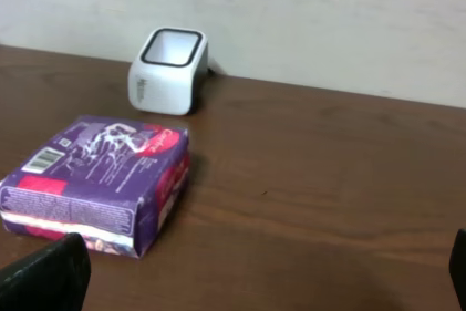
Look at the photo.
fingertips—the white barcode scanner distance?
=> 40.2 centimeters
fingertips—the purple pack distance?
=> 21.5 centimeters
